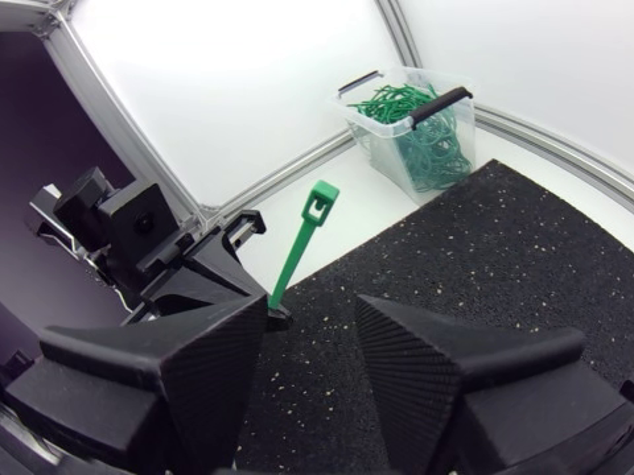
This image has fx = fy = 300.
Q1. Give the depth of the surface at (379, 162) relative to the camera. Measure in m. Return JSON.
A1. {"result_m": 0.571}

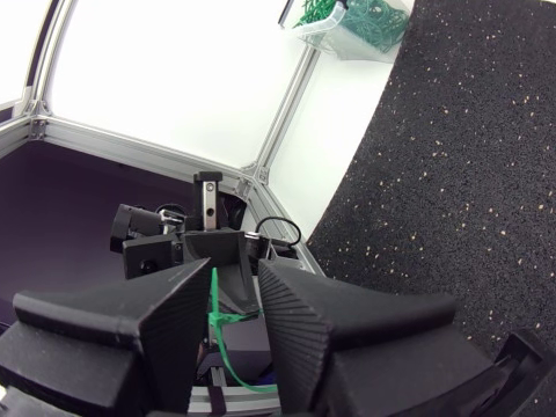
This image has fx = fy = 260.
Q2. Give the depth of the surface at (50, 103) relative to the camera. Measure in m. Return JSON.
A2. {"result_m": 0.518}

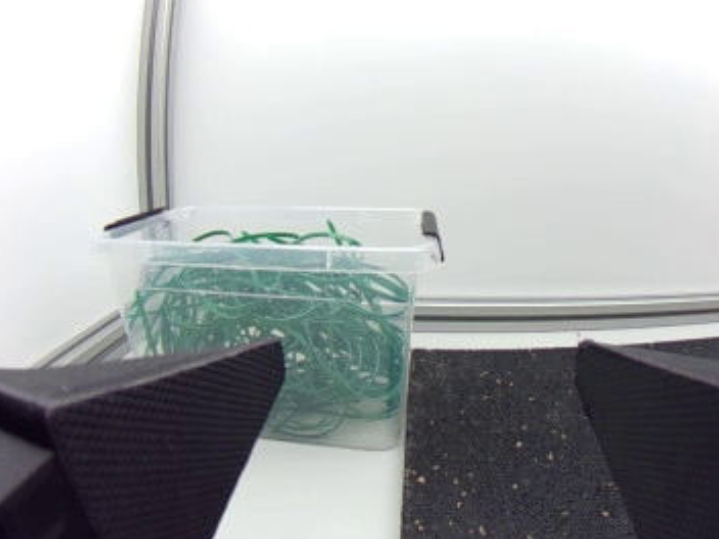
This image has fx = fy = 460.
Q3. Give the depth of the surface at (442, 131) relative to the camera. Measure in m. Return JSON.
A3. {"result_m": 0.585}

